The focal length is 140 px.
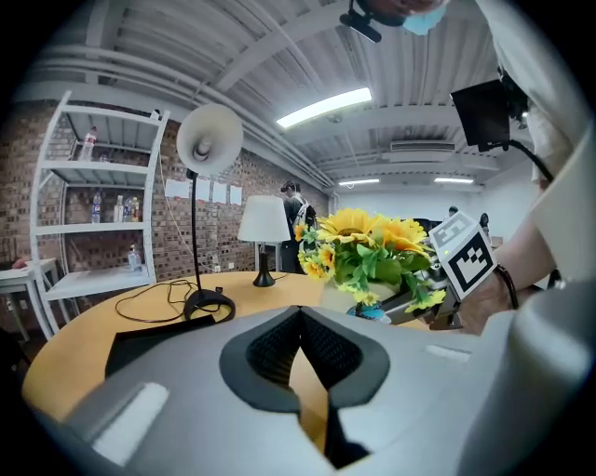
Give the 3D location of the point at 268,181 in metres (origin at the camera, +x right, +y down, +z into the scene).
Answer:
(-0.583, -1.129, 2.688)

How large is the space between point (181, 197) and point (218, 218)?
580 millimetres

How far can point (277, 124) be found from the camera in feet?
7.18

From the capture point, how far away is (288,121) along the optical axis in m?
1.51

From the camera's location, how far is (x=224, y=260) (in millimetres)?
1971

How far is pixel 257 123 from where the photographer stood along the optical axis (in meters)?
1.69

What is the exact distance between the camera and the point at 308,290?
0.52 m

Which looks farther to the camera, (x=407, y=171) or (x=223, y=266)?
(x=407, y=171)

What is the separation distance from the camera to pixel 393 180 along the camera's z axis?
392.6 cm

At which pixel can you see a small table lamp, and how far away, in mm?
(263, 220), 485 mm

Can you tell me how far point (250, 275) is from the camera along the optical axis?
2.159 ft

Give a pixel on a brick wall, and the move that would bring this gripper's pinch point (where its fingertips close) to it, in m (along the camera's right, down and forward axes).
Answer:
(178,243), offset (-1.442, 0.013, 1.283)

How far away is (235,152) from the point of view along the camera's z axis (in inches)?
11.31

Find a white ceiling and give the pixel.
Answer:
(187,47)

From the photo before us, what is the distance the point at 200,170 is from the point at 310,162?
129.12 inches

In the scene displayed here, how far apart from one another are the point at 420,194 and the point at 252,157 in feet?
16.86

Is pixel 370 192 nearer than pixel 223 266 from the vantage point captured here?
No

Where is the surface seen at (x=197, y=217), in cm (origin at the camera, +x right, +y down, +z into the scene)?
(-129.5, -26.7, 159.5)

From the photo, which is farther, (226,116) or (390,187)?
(390,187)

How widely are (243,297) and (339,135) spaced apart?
3239 mm

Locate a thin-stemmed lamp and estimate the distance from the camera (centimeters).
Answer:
[209, 138], 26.1 centimeters
